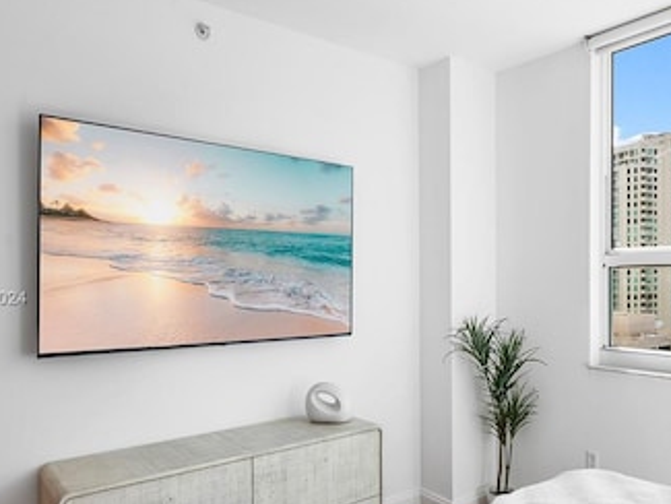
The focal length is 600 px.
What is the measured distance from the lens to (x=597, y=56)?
306 cm

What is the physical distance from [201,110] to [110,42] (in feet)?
1.36

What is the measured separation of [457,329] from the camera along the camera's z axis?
3237 millimetres

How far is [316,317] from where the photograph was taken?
2.96m

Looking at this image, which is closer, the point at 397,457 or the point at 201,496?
the point at 201,496

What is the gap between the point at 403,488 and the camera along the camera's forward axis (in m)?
3.31

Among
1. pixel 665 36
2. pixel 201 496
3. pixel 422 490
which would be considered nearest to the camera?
pixel 201 496

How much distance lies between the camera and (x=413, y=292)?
3424 mm

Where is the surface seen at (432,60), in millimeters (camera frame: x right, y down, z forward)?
(570, -1060, 3403)

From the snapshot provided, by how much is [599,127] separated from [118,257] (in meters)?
2.42

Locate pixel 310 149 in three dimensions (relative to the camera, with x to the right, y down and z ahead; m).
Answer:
(-0.10, -0.50, 3.10)

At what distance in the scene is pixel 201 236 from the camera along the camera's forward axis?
2.67 m

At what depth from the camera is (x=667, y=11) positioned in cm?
267

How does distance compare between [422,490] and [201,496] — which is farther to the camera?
[422,490]

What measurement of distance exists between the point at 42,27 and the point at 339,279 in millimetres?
1568

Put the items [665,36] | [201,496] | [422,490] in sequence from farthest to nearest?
[422,490], [665,36], [201,496]

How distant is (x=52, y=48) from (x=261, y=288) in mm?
1210

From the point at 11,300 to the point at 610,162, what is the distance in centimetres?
281

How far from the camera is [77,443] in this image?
2438mm

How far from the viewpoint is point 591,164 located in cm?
301

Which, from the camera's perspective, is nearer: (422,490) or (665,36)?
(665,36)

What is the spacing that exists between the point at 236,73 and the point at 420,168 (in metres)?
1.14

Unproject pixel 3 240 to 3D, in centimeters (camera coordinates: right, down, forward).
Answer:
(-116, -3, 236)
